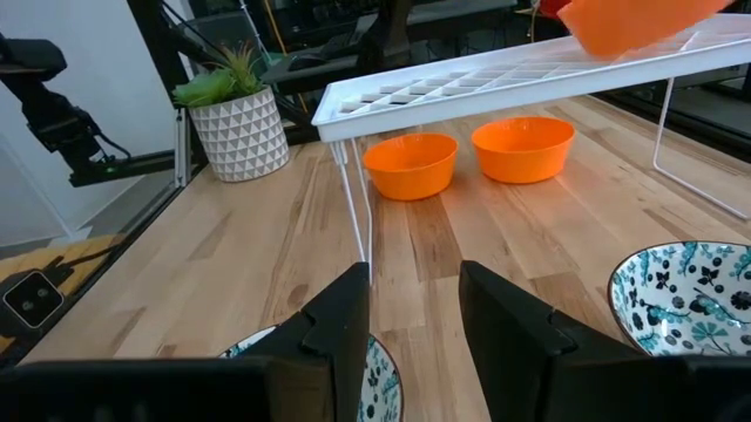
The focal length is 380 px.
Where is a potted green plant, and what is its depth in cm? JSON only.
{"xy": [225, 97], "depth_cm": 58.6}
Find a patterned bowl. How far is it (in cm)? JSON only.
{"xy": [678, 288], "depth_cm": 23.3}
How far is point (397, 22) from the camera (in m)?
0.606
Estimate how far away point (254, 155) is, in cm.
60.3
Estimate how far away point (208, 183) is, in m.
0.643
